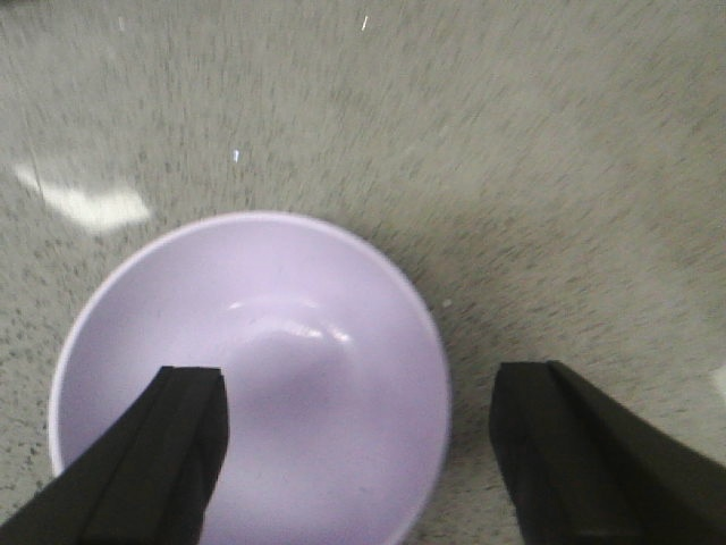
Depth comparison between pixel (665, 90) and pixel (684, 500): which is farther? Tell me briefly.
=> For pixel (665, 90) versus pixel (684, 500), the deeper object is pixel (665, 90).
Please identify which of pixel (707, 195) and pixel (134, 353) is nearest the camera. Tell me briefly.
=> Comparing pixel (707, 195) and pixel (134, 353), the smaller distance from the camera belongs to pixel (134, 353).
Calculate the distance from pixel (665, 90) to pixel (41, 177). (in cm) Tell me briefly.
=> From pixel (665, 90) to pixel (41, 177) it is 35.2 centimeters.
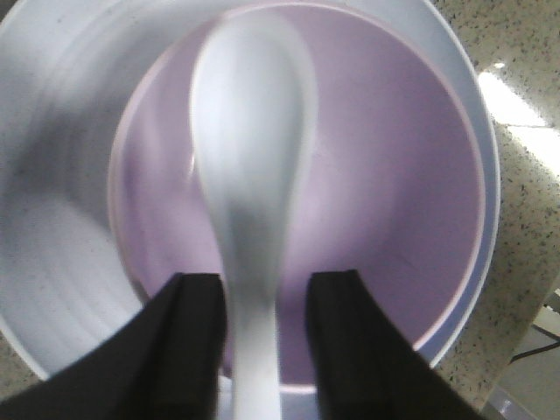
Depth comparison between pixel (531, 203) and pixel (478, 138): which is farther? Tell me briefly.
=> For pixel (531, 203) versus pixel (478, 138), the deeper object is pixel (531, 203).
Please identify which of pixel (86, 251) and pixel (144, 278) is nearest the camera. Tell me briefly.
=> Comparing pixel (86, 251) and pixel (144, 278), the smaller distance from the camera belongs to pixel (144, 278).
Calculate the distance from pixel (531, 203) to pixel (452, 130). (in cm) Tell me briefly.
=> From pixel (531, 203) to pixel (452, 130) it is 11.9 centimeters.
